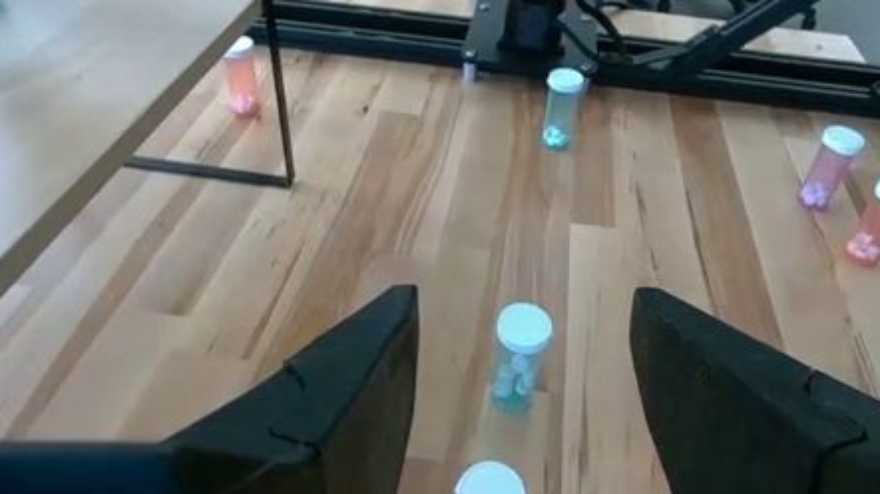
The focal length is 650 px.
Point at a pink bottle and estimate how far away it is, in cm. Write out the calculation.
Position in the image: (843, 140)
Opposite edges: (808, 208), (848, 128)
Apparent size = √((848 − 808)² + (208 − 128)²) = 89 px
Actual size ≈ 6.6 cm
Depth = focal length × actual size ÷ apparent size = 650 × 6.6 ÷ 89 = 48.2 cm
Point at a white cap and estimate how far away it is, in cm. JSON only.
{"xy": [488, 487], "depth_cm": 24.9}
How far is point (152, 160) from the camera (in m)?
0.48
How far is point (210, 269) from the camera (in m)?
0.41
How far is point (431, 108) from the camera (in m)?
0.56
